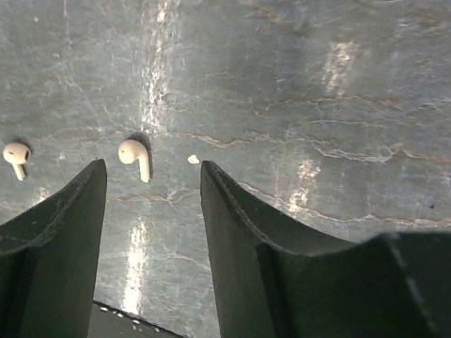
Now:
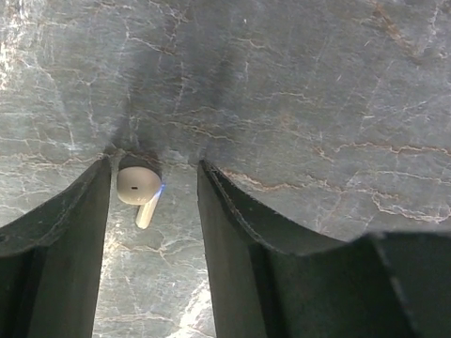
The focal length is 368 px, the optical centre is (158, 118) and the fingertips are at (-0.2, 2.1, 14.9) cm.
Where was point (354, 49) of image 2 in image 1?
[249, 34]
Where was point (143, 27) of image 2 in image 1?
[120, 50]
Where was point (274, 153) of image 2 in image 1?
[222, 117]
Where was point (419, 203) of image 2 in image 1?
[357, 145]
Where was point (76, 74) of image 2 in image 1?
[93, 84]
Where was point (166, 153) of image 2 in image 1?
[153, 126]
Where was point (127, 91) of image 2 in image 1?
[121, 90]
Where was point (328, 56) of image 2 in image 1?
[233, 43]
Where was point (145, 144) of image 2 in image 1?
[138, 121]
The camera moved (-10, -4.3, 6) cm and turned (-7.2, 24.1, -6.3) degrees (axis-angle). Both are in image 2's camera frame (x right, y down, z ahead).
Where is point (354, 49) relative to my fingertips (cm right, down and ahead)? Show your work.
Match in image 1: (249, 34)
Lens distortion: small
With the camera's turn undone = (249, 34) rotated by (7.2, -24.1, 6.3) degrees = (104, -13)
Parallax in x = 104 - 354 = -250 px
Pixels from centre = 104 - 158 = -54 px
Depth = (focal length * move right - pixels from centre * move ahead) / parallax = (368 * (-10) - (-54) * 6) / (-250) = (-3680 - (-324)) / (-250) = -3356 / (-250) = 13.4 cm
Right of the camera = (x - centre x) * depth / focal length = (354 - 158) * 13.4 / 368 = 7.1 cm
Down from the camera = (y - centre y) * depth / focal length = (49 - 118) * 13.4 / 368 = -2.5 cm
From the fingertips = (right, down, depth) - fingertips = (7.1, -2.5, 13.4) - (-0.2, 2.1, 14.9) = (7.3, -4.6, -1.5) cm
Would closing now pinch that exact spot? no
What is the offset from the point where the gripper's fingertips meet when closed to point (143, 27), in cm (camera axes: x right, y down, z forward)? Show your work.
Match in image 1: (120, 50)
Lens distortion: small
With the camera's turn undone = (120, 50) rotated by (7.2, -24.1, 6.3) degrees = (-46, -28)
Parallax in x = -46 - 143 = -189 px
Pixels from centre = -46 - 158 = -204 px
Depth = (focal length * move right - pixels from centre * move ahead) / parallax = (368 * (-10) - (-204) * 6) / (-189) = (-3680 - (-1224)) / (-189) = -2456 / (-189) = 13.0 cm
Right of the camera = (x - centre x) * depth / focal length = (143 - 158) * 13.0 / 368 = -0.5 cm
Down from the camera = (y - centre y) * depth / focal length = (27 - 118) * 13.0 / 368 = -3.2 cm
From the fingertips = (right, down, depth) - fingertips = (-0.5, -3.2, 13.0) - (-0.2, 2.1, 14.9) = (-0.3, -5.3, -1.9) cm
Would closing now pinch that exact spot? no
